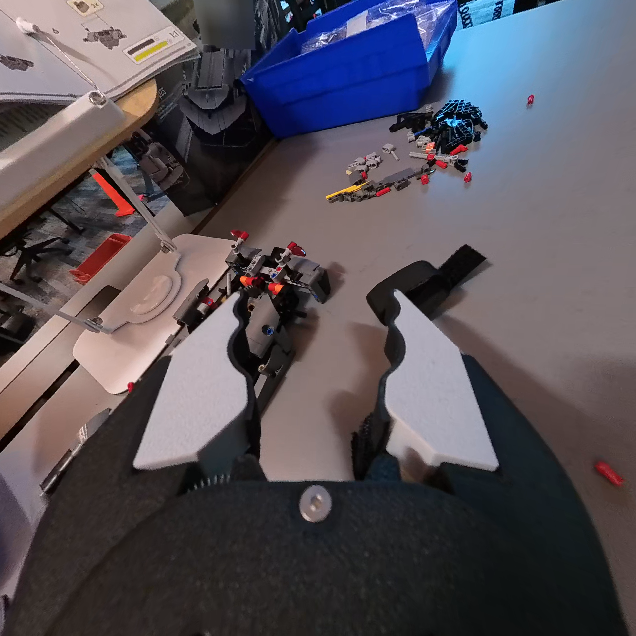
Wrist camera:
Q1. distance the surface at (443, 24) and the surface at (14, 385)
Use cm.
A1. Close to 80.0 cm.

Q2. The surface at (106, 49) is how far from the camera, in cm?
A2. 24.6 cm from the camera.

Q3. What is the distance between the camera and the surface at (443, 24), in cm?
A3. Roughly 39.7 cm.

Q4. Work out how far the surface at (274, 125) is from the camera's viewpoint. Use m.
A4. About 0.486 m from the camera.

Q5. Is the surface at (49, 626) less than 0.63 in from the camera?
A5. no

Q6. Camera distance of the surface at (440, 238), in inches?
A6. Its depth is about 9.6 in.

